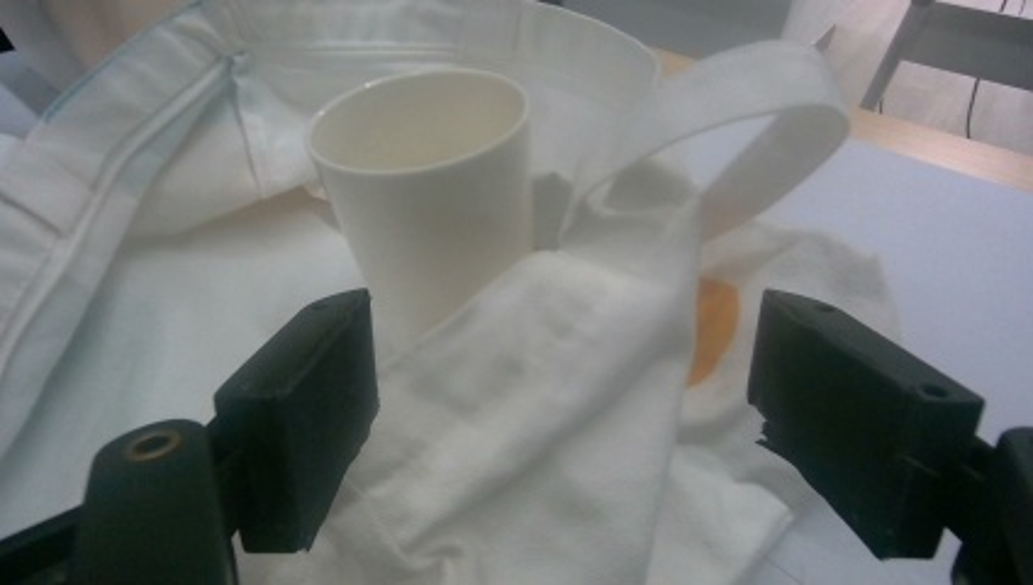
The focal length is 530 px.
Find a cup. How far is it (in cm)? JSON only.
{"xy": [427, 198], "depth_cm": 14.9}
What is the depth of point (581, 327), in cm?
14.4
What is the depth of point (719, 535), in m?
0.176
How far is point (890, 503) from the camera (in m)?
0.068
